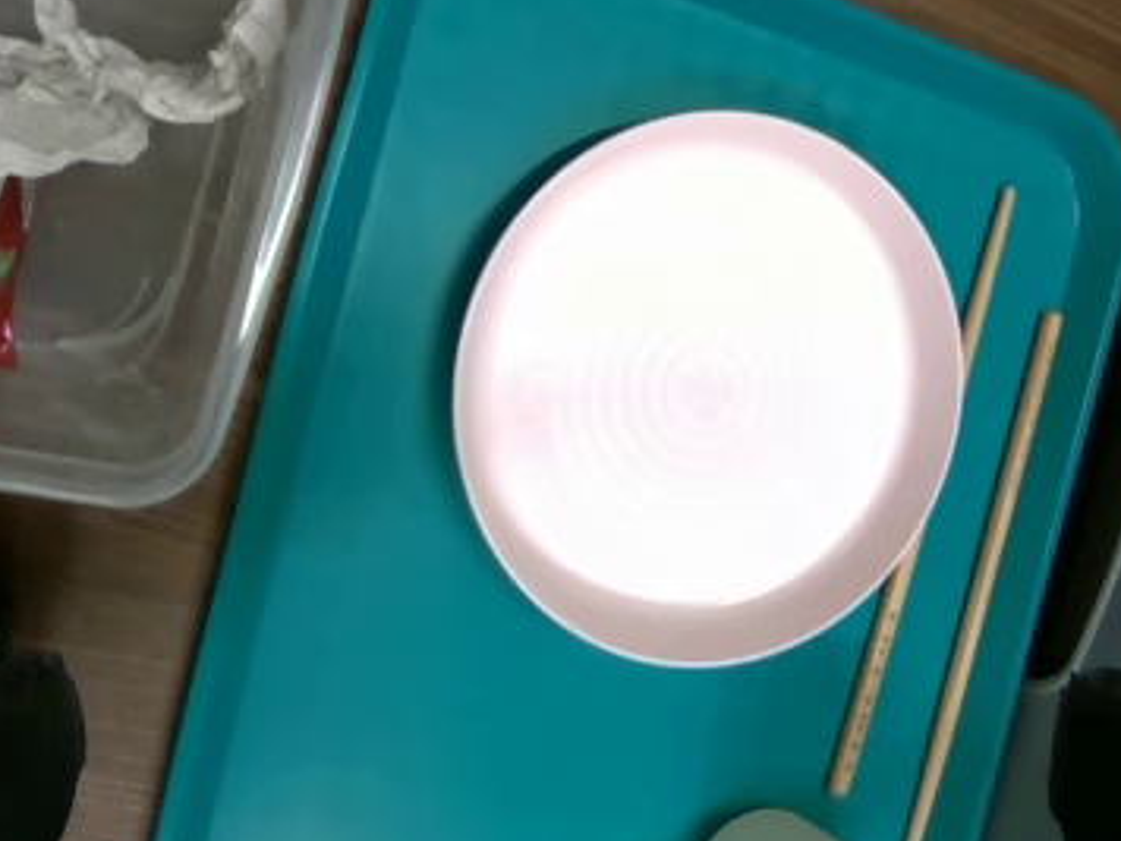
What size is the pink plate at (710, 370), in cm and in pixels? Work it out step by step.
True size ≈ 18.4 cm
Edges: (708, 114), (708, 663)
Size in pixels = 663 − 114 = 549 px
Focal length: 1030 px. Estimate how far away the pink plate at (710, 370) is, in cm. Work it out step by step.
Depth = focal length × true size / size in pixels = 1030 × 18.4 / 549 = 34.5 cm
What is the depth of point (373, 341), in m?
0.33
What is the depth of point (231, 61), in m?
0.25
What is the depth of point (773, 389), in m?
0.36
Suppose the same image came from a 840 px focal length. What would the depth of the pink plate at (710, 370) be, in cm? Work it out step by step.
Depth = focal length × true size / size in pixels = 840 × 18.4 / 549 = 28.2 cm
